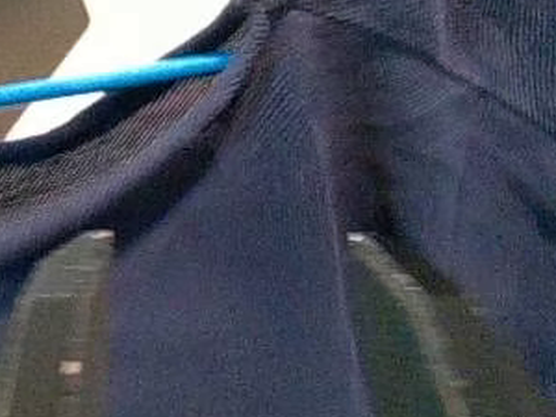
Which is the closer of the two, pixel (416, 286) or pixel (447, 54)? pixel (416, 286)
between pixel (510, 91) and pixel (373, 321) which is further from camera pixel (510, 91)
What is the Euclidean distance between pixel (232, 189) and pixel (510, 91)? 5.9 centimeters
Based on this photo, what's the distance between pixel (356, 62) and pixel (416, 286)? 6.6 centimeters
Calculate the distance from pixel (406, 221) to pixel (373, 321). 6.8 centimeters
